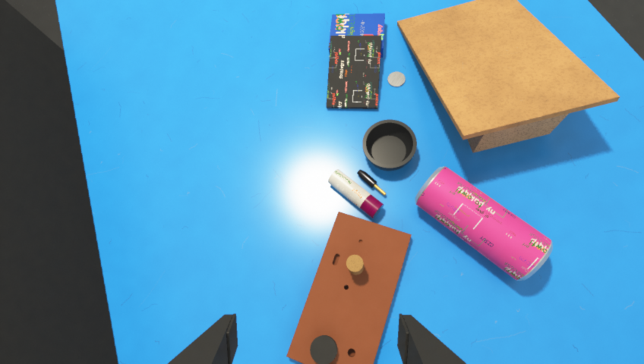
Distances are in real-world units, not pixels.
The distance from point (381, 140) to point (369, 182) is 6.0 centimeters.
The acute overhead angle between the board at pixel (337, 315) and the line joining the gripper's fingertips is 70°.
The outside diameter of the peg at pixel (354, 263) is 1.8 centimeters.
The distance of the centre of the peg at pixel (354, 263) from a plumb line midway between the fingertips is 6.0 centimeters.
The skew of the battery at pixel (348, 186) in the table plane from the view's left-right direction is 42°.
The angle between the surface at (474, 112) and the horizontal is 18°.
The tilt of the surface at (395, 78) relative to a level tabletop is 0°.
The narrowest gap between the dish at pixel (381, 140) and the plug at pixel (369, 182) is 1.1 centimeters.
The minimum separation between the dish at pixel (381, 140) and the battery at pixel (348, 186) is 2.9 centimeters.
